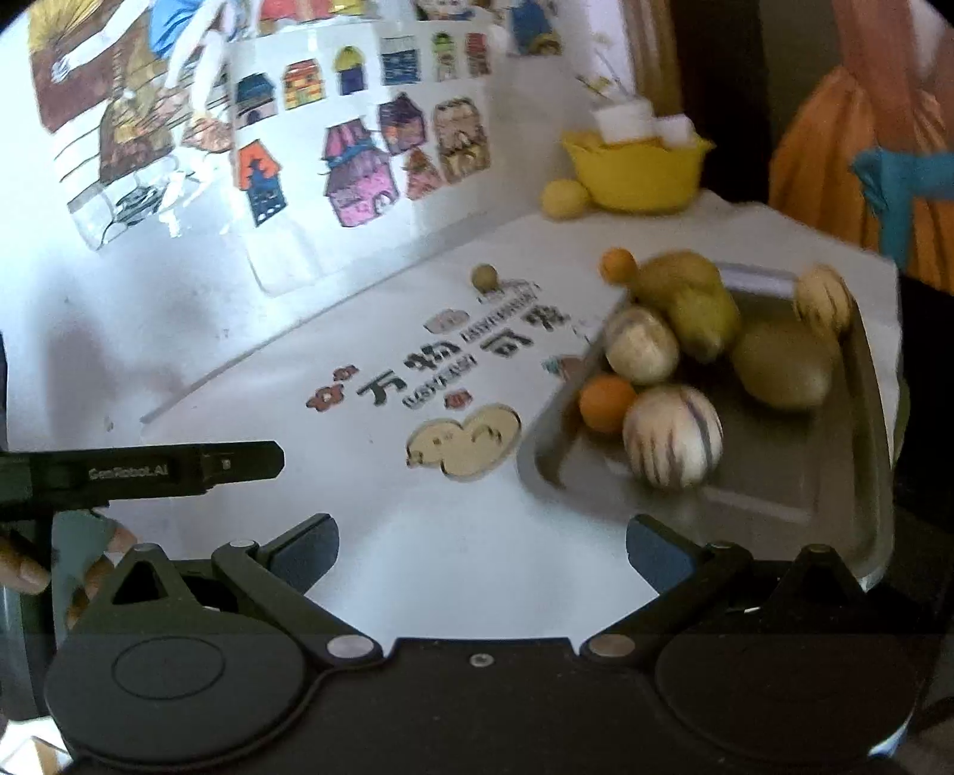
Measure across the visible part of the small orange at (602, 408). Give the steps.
Physical size: about 3.6 cm
Edge pixels: (592, 431), (617, 375)
Size in pixels = sqrt((617 - 592)^2 + (431 - 375)^2) = 61 px
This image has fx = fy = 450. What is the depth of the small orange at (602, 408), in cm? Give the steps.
Distance from the camera = focal length * physical size / size in pixels = 450 * 3.6 / 61 = 26.6 cm
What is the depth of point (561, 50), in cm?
49.6
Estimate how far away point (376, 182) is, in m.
0.419
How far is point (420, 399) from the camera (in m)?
0.311
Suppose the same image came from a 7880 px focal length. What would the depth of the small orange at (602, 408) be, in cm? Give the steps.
Distance from the camera = focal length * physical size / size in pixels = 7880 * 3.6 / 61 = 465.0 cm
